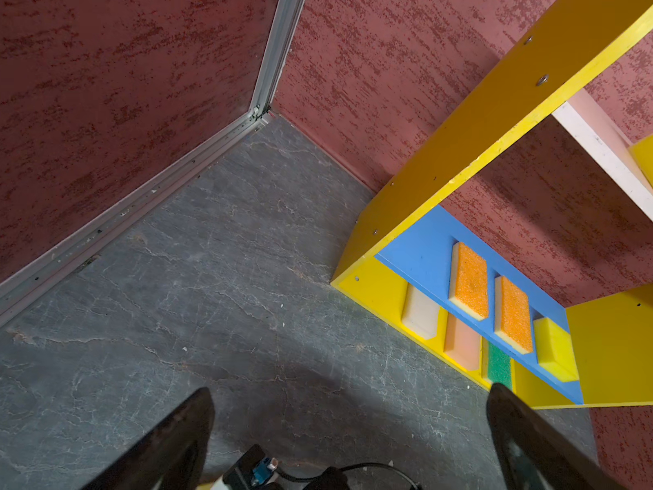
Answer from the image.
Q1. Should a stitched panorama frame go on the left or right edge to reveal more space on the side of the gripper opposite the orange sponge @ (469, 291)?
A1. left

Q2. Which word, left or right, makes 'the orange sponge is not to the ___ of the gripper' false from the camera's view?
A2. right

